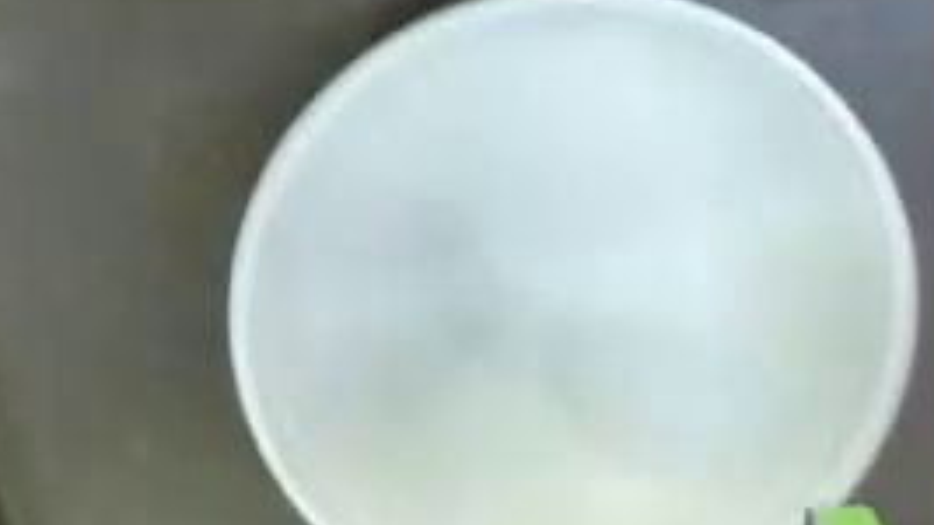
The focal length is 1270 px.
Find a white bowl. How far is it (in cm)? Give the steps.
Position in the image: (571, 316)
Edges: (232, 309), (914, 309)
Span in pixels = 914 - 232 = 682 px
Physical span ≈ 14.1 cm
Distance from the camera = focal length · physical span / span in pixels = 1270 · 14.1 / 682 = 26.3 cm
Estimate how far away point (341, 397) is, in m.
0.253
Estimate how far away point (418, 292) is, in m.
0.253
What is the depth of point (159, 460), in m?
0.262
